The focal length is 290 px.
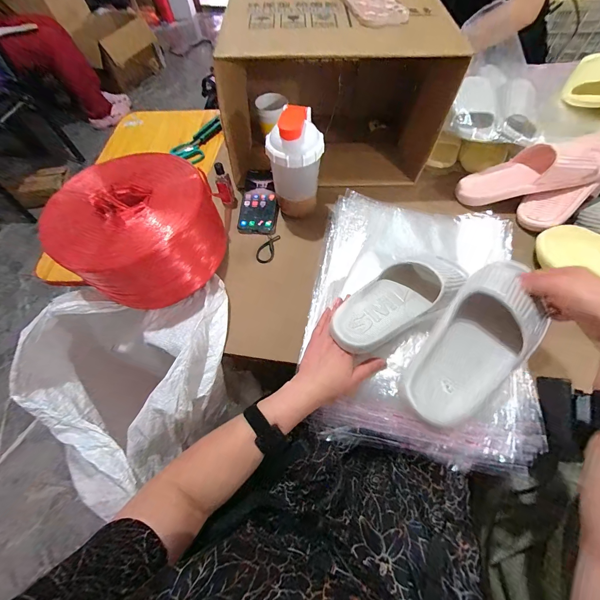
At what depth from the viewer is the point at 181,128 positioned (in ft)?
2.748

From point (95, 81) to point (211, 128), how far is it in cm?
195.2

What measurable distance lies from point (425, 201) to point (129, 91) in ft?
8.485

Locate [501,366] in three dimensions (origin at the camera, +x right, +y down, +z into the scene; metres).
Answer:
(0.250, 0.083, 0.362)

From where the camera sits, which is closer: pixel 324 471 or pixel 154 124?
pixel 324 471

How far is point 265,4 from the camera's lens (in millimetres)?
538

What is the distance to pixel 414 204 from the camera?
607mm

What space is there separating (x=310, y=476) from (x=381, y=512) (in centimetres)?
11.3

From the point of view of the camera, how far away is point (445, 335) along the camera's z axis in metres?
0.387

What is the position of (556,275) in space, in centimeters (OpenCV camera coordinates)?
(30.1, -2.9, 34.2)

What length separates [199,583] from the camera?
21.5 centimetres

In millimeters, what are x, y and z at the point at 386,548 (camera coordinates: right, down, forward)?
(114, 327, 384)

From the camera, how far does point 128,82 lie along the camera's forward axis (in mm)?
2148

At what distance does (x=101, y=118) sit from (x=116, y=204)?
2173 millimetres

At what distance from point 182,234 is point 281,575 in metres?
0.416

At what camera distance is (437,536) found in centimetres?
42.1

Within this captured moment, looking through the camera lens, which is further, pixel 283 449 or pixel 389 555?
pixel 283 449

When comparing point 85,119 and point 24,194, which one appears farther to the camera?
point 85,119

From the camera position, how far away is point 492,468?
0.417 m

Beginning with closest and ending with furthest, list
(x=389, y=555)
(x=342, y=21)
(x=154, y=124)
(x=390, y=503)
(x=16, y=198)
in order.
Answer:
(x=389, y=555)
(x=390, y=503)
(x=342, y=21)
(x=154, y=124)
(x=16, y=198)

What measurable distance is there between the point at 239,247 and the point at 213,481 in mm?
390

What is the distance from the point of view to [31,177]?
5.639 ft

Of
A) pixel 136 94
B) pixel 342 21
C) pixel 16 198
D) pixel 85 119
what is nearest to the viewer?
pixel 342 21
